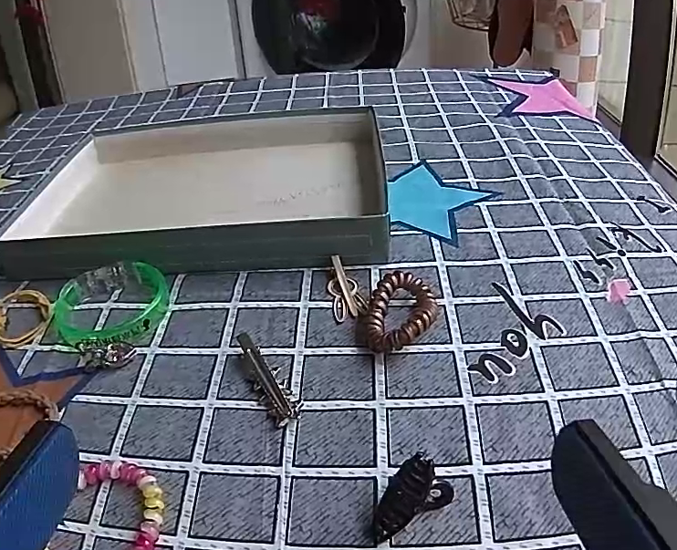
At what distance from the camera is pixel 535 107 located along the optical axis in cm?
60.2

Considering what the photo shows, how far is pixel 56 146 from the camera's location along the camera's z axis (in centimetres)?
61.5

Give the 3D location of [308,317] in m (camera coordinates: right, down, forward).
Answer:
(-0.017, 0.025, 0.327)

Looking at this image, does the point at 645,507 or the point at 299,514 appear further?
the point at 299,514

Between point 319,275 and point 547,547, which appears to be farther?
point 319,275

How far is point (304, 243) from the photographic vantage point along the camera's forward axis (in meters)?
0.356

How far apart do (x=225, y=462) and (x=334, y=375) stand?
74 mm

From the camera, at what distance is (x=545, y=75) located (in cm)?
69.5

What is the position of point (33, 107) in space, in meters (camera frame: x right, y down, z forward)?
(-0.880, -0.486, 1.401)

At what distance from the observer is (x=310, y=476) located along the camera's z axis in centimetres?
23.9

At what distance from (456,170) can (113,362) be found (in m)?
0.320

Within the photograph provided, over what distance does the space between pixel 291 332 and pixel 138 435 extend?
10.5 centimetres

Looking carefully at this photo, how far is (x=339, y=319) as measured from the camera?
12.71 inches

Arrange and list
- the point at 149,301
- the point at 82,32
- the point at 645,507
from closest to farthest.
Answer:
1. the point at 645,507
2. the point at 149,301
3. the point at 82,32

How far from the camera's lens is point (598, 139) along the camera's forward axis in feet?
1.717

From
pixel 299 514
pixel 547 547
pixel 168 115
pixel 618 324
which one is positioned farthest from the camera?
pixel 168 115

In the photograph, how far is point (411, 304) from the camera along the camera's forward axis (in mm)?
330

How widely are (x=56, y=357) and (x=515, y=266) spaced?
11.62 inches

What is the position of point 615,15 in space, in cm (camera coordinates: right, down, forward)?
(72.4, -66.6, 121.3)

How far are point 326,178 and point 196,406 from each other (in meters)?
0.250

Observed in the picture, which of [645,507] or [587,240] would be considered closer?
[645,507]

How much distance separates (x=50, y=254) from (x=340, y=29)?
4.359 feet

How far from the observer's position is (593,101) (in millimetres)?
1238
